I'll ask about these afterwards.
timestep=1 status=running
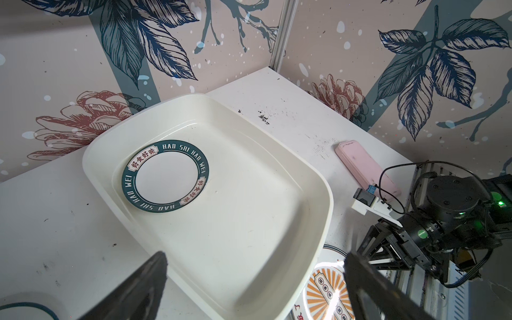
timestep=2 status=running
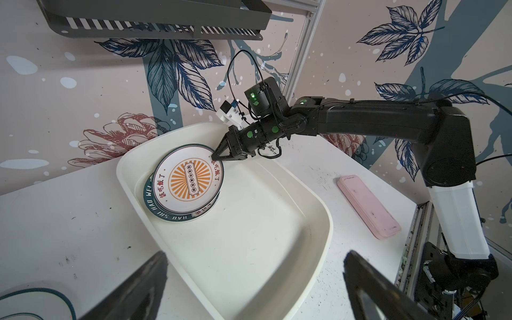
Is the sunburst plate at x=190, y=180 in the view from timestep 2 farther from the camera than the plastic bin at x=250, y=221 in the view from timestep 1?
Yes.
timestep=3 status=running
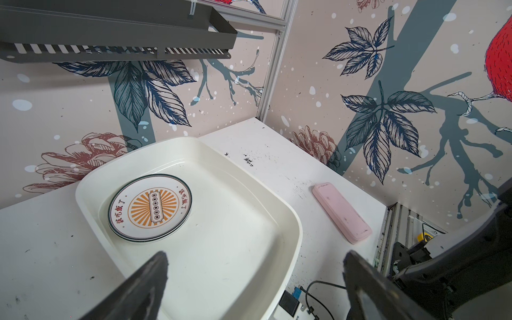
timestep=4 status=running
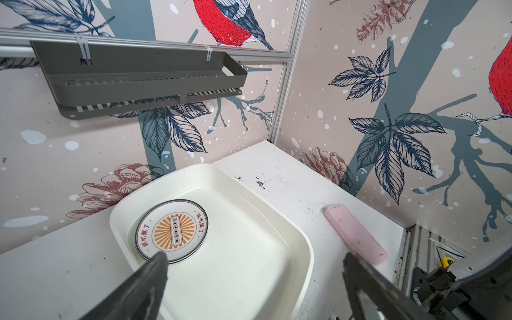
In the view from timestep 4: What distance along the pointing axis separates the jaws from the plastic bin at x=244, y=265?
24.0cm.
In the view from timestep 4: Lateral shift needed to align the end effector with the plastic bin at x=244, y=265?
Left by 2.4cm.
